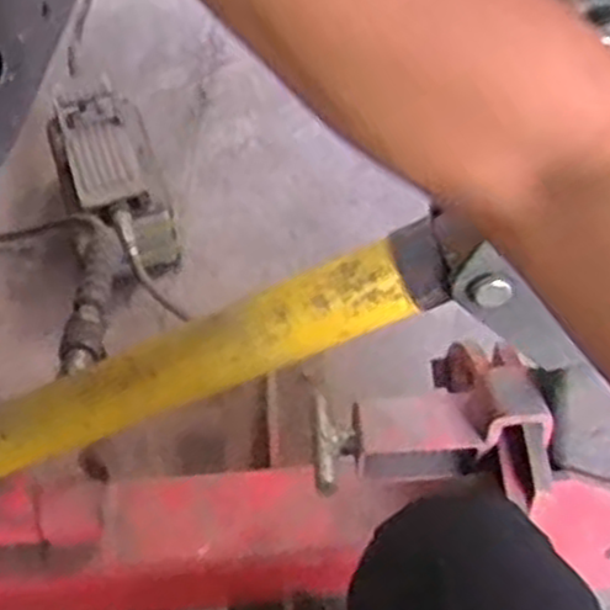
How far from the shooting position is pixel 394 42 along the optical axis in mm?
305

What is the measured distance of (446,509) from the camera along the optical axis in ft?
1.807

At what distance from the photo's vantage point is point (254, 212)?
1.336 m

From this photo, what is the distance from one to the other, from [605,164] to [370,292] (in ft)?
1.054

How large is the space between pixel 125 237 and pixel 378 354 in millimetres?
363

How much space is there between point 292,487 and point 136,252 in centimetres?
41.4

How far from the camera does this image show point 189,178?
1.365 m

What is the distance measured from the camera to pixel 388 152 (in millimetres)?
332

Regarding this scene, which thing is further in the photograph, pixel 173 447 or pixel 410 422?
pixel 173 447

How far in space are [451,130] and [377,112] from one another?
0.090 ft

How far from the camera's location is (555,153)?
0.299m

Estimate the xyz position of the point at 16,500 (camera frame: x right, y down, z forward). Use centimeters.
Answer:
(-24.9, 16.9, 80.4)

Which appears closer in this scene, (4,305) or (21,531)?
(21,531)

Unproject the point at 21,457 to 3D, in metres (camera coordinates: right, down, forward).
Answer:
(-0.210, 0.113, 0.689)

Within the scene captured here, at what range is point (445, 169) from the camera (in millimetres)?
324

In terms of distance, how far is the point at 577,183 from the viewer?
297mm

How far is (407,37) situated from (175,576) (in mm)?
630

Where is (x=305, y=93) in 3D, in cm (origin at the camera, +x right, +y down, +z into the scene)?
(0.0, -7.7, 33.3)

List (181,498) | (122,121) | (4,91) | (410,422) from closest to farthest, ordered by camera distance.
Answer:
1. (4,91)
2. (410,422)
3. (181,498)
4. (122,121)

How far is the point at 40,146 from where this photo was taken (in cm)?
135.2

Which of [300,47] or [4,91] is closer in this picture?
[300,47]

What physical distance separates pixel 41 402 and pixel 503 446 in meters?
0.351

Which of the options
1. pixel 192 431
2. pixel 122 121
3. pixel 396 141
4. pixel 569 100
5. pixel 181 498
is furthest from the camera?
pixel 122 121
